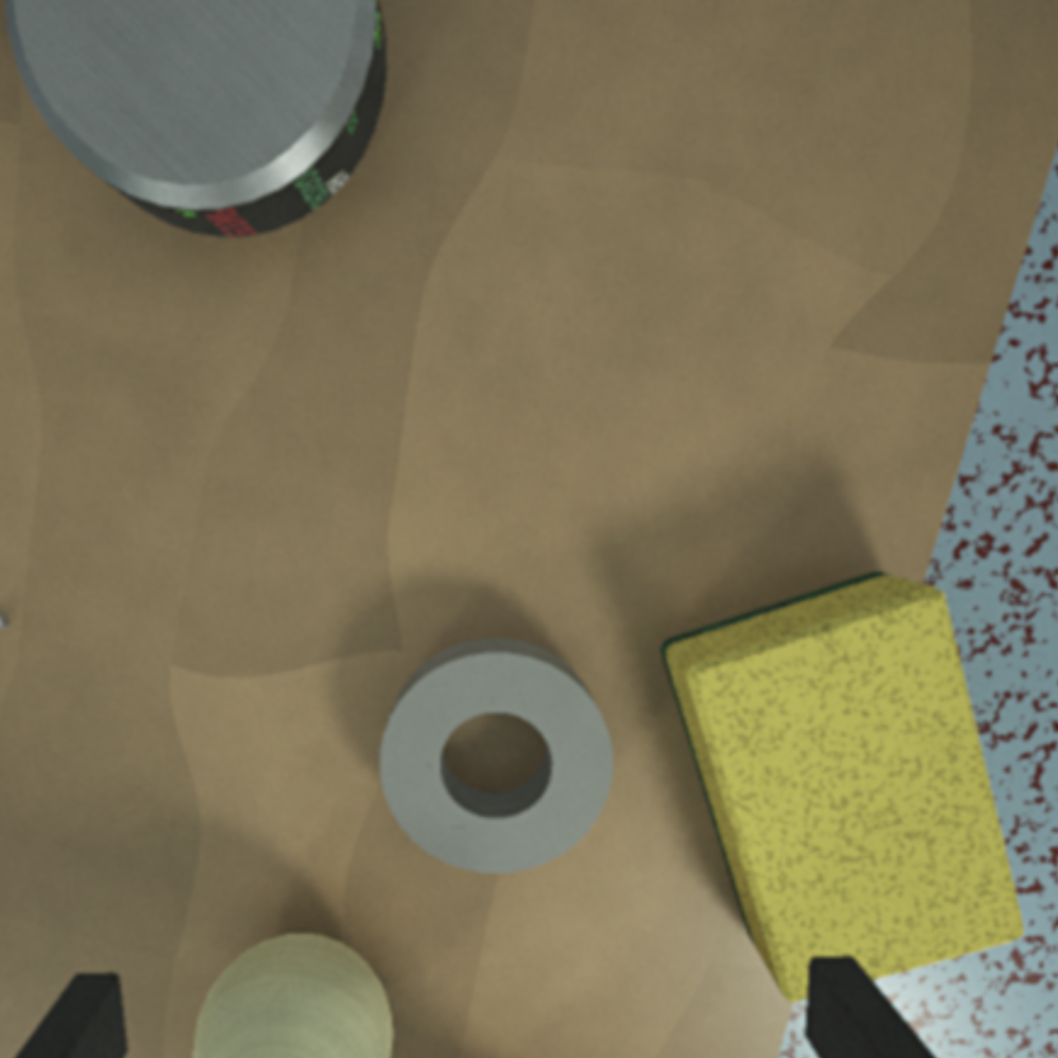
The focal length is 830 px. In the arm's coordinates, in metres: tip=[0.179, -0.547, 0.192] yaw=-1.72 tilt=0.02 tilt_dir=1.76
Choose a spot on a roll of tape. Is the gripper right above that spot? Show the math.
Roll of tape: at (502, 815)
Spot straight below the gripper: (465, 732)
Offset right in the image ≈ 0.011 m
Offset up in the image ≈ -0.020 m
Image right, in the arm's axes = (cos(yaw), sin(yaw)) = (cos(-1.72), sin(-1.72)) = (-0.149, -0.989)
Image up, in the arm's axes = (-sin(yaw), cos(yaw)) = (0.989, -0.149)
Move = offset right * image right + offset up * image up = 0.011 * (-0.149, -0.989) + (-0.020) * (0.989, -0.149) = (-0.021, -0.008) m
Target = tip + move = (0.179, -0.547) + (-0.021, -0.008) = (0.158, -0.555) m
Length of the move = sqrt((-0.021)^2 + (-0.008)^2) = 0.022 m
Lined up (within 0.02 m)? 0.022 >= 0.02, so no
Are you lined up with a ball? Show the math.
Ball: at (293, 1044)
Spot straight below the gripper: (465, 732)
Offset right in the image ≈ -0.047 m
Offset up in the image ≈ -0.067 m
Image right, in the arm's axes = (cos(yaw), sin(yaw)) = (cos(-1.72), sin(-1.72)) = (-0.149, -0.989)
Image up, in the arm's axes = (-sin(yaw), cos(yaw)) = (0.989, -0.149)
Move = offset right * image right + offset up * image up = -0.047 * (-0.149, -0.989) + (-0.067) * (0.989, -0.149) = (-0.059, 0.056) m
Target = tip + move = (0.179, -0.547) + (-0.059, 0.056) = (0.120, -0.491) m
Length of the move = sqrt((-0.059)^2 + 0.056^2) = 0.081 m
Lined up (within 0.02 m)? 0.081 >= 0.02, so no
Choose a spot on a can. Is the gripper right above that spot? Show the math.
Can: at (203, 69)
Spot straight below the gripper: (465, 732)
Offset right in the image ≈ -0.054 m
Offset up in the image ≈ 0.170 m
Image right, in the arm's axes = (cos(yaw), sin(yaw)) = (cos(-1.72), sin(-1.72)) = (-0.149, -0.989)
Image up, in the arm's axes = (-sin(yaw), cos(yaw)) = (0.989, -0.149)
Move = offset right * image right + offset up * image up = -0.054 * (-0.149, -0.989) + 0.170 * (0.989, -0.149) = (0.176, 0.028) m
Target = tip + move = (0.179, -0.547) + (0.176, 0.028) = (0.355, -0.519) m
Length of the move = sqrt(0.176^2 + 0.028^2) = 0.178 m
Lined up (within 0.02 m)? 0.178 >= 0.02, so no
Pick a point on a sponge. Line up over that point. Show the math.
Sponge: at (847, 779)
Spot straight below the gripper: (465, 732)
Offset right in the image ≈ 0.101 m
Offset up in the image ≈ -0.004 m
Image right, in the arm's axes = (cos(yaw), sin(yaw)) = (cos(-1.72), sin(-1.72)) = (-0.149, -0.989)
Image up, in the arm's axes = (-sin(yaw), cos(yaw)) = (0.989, -0.149)
Move = offset right * image right + offset up * image up = 0.101 * (-0.149, -0.989) + (-0.004) * (0.989, -0.149) = (-0.019, -0.099) m
Target = tip + move = (0.179, -0.547) + (-0.019, -0.099) = (0.160, -0.646) m
Length of the move = sqrt((-0.019)^2 + (-0.099)^2) = 0.101 m
Lined up before moving (within 0.02 m)? 0.101 >= 0.02, so no
